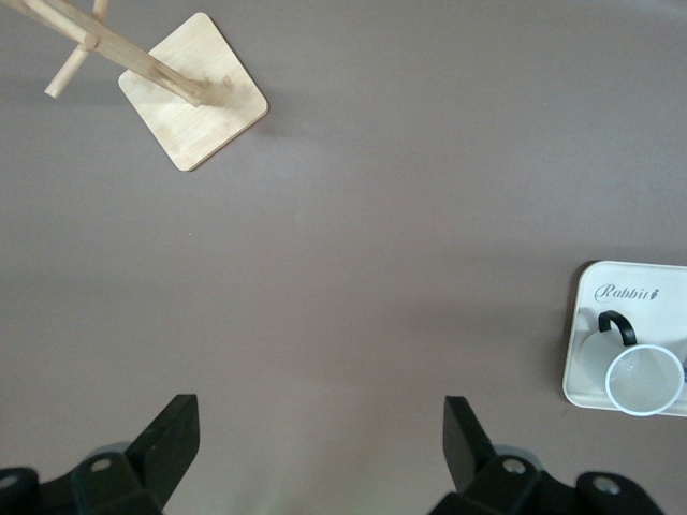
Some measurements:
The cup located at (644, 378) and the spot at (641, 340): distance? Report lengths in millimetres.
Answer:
Roughly 58 millimetres in a straight line.
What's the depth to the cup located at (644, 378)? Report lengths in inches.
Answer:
Roughly 22.5 inches.
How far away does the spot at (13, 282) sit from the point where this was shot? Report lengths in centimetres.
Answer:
Maybe 65.1 centimetres.
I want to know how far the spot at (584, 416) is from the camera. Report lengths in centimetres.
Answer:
Maybe 62.5 centimetres.
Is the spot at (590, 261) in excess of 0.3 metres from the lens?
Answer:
yes
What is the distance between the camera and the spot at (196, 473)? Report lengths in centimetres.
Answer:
The depth is 68.2 centimetres.
